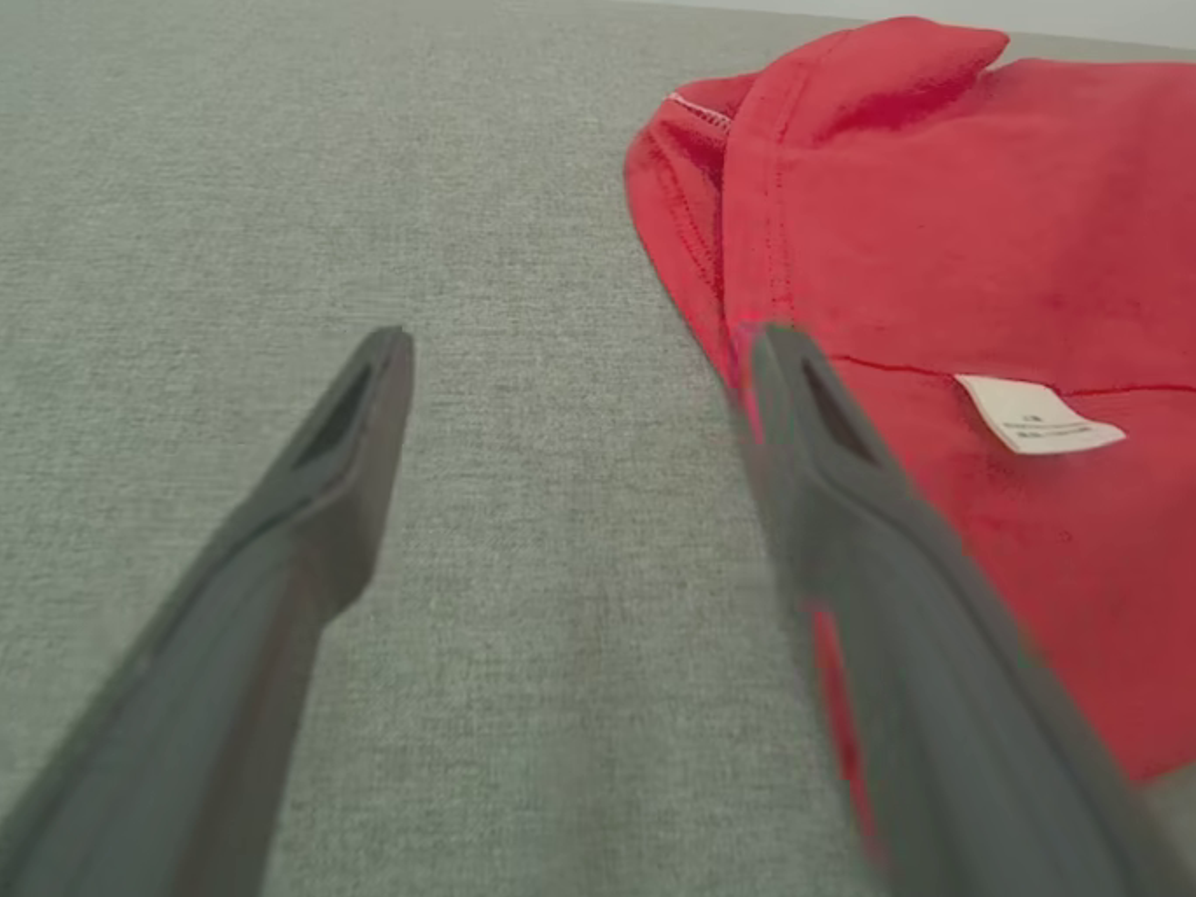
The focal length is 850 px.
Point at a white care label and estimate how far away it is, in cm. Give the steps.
Position in the image: (1032, 418)
Endpoints: (979, 412), (1120, 429)
Size in pixels = √((1120 - 979)² + (429 - 412)²) = 142 px
Actual size ≈ 3.4 cm
Depth = focal length · actual size / size in pixels = 850 · 3.4 / 142 = 20.4 cm
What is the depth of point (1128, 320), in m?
0.235
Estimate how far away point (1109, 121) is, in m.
0.267
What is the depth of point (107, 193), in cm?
25.2
